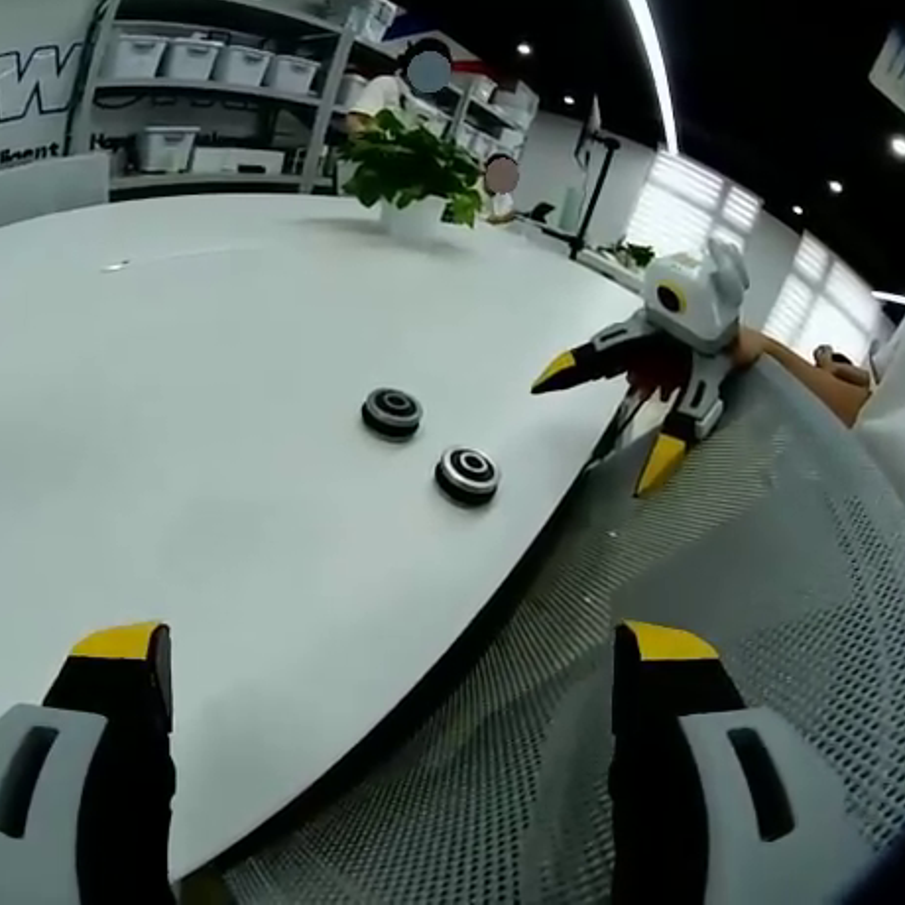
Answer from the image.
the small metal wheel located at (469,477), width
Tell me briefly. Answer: The small metal wheel located at (469,477): about 41 mm.
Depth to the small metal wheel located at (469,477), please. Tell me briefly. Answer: Maybe 263 mm.
